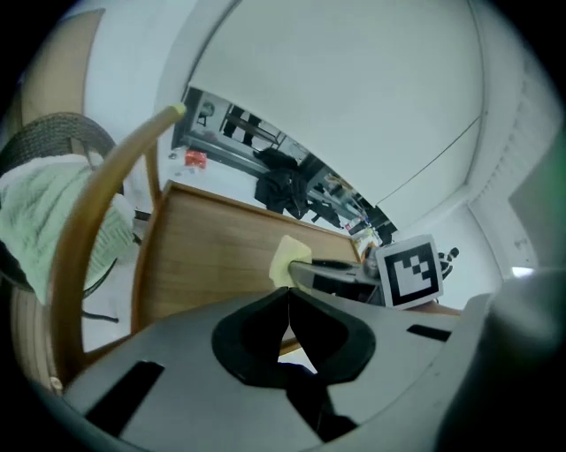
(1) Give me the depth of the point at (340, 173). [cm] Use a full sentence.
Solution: The depth of the point at (340, 173) is 87.5 cm.
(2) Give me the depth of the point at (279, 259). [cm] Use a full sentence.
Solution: The depth of the point at (279, 259) is 21.1 cm.
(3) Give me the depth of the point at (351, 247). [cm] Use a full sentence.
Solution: The depth of the point at (351, 247) is 53.3 cm.
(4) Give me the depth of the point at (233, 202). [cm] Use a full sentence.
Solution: The depth of the point at (233, 202) is 26.8 cm.
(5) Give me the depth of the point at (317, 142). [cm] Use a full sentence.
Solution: The depth of the point at (317, 142) is 66.4 cm.
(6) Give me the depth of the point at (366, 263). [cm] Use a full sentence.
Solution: The depth of the point at (366, 263) is 15.6 cm.
